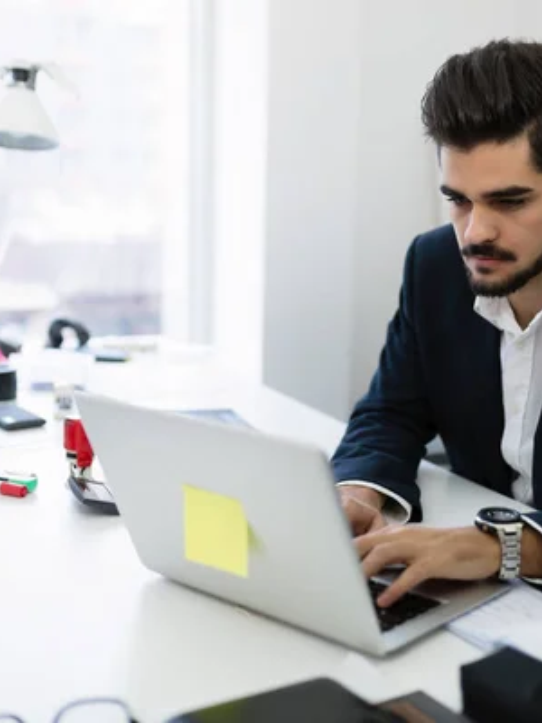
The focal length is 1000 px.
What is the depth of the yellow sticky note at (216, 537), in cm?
101.0
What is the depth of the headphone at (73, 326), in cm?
267.2
